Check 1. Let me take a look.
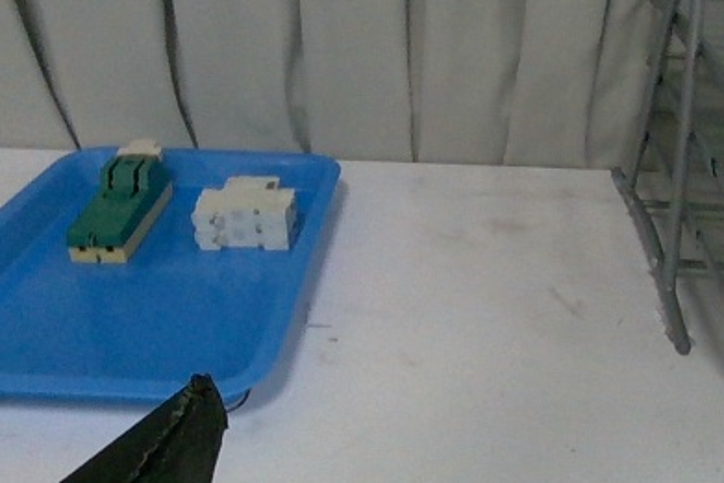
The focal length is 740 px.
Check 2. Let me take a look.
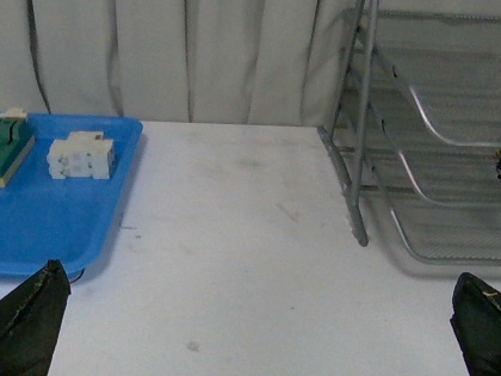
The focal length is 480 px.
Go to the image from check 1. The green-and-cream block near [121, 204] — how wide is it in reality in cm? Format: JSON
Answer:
{"value_cm": 5.1}
